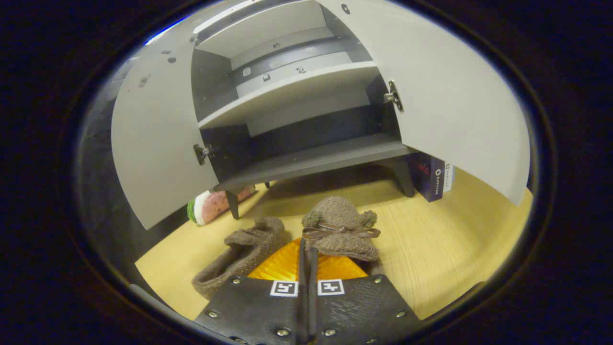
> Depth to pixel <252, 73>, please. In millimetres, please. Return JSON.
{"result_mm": 499}
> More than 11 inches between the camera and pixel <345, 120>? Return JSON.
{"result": true}
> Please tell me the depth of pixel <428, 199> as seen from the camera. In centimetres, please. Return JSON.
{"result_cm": 23.3}
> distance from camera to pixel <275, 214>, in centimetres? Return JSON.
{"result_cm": 38.1}
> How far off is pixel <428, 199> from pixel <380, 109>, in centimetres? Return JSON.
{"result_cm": 31.0}
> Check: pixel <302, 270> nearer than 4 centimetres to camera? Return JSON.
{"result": false}
